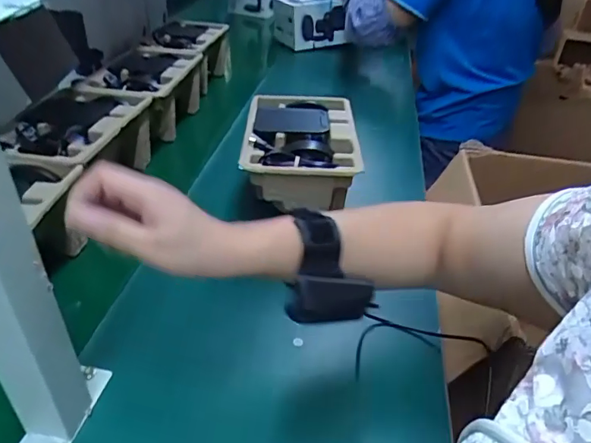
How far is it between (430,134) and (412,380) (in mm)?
731

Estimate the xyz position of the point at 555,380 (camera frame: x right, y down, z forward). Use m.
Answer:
(0.123, 0.075, 0.224)

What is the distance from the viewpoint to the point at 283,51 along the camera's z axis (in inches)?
52.81

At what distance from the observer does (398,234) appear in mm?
383

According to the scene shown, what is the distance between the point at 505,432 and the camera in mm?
220

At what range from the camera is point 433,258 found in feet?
1.253

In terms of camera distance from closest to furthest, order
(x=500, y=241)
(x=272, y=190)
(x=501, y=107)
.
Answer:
(x=500, y=241), (x=272, y=190), (x=501, y=107)

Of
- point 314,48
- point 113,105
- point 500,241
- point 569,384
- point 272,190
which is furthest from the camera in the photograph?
point 314,48

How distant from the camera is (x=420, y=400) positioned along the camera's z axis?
0.483 metres

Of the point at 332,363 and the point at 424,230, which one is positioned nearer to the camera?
the point at 424,230

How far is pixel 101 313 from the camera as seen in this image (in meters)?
0.539

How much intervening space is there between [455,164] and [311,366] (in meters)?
0.389

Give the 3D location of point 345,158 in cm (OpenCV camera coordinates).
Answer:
(5.9, -7.5, 56.3)

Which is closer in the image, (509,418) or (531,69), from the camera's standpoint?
(509,418)

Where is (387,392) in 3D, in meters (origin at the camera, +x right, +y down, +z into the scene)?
(0.095, 0.178, 0.492)

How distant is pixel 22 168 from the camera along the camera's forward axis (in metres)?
0.545

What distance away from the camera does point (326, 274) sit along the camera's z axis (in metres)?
0.363

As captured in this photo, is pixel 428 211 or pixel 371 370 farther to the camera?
pixel 371 370

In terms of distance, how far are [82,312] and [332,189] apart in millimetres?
318

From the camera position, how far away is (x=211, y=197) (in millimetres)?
791

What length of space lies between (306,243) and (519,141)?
1209 mm

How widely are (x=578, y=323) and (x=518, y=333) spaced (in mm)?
199

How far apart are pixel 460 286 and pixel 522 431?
6.98 inches
